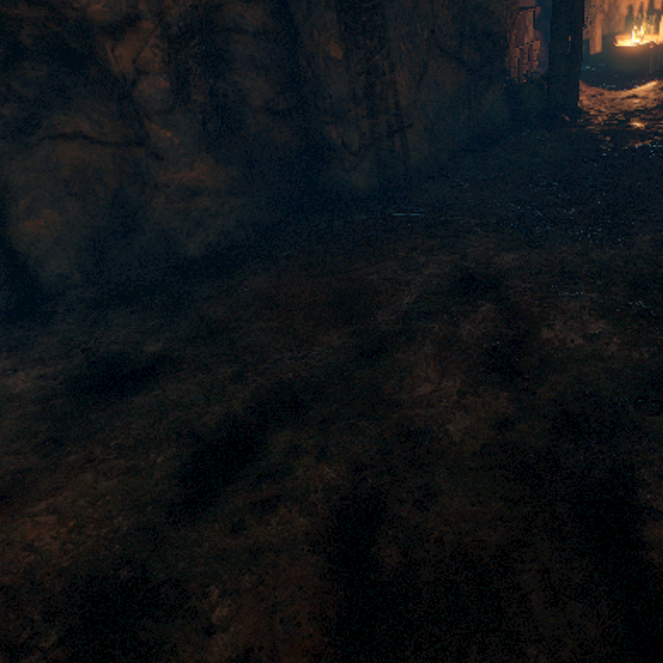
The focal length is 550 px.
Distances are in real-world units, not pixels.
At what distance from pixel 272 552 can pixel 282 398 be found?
1527 mm

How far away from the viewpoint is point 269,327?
5.56 m

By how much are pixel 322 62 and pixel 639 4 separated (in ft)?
32.4

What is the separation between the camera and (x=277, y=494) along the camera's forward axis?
366 centimetres

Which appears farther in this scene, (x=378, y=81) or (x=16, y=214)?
(x=378, y=81)

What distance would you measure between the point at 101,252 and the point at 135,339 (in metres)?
2.34

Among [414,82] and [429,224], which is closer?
[429,224]

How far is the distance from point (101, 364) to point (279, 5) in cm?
550

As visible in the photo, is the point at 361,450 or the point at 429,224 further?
the point at 429,224

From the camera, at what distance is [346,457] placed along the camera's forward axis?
3819 mm

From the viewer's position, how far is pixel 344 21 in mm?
7112

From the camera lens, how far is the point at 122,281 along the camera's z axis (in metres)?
7.24

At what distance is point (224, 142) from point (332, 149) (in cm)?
156

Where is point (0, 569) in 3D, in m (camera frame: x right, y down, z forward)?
(-2.02, 1.49, 3.69)

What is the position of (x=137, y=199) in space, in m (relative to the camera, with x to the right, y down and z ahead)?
(-2.50, -1.74, 7.70)

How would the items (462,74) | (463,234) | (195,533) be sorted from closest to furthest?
(195,533)
(463,234)
(462,74)

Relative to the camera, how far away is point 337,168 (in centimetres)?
825

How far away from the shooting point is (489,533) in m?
3.14

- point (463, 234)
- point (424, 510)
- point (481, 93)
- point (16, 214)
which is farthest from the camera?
point (481, 93)

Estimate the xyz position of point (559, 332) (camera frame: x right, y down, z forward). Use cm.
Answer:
(202, 1, 459)

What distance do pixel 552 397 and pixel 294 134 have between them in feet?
20.1

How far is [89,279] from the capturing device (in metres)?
7.45

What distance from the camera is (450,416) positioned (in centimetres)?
401
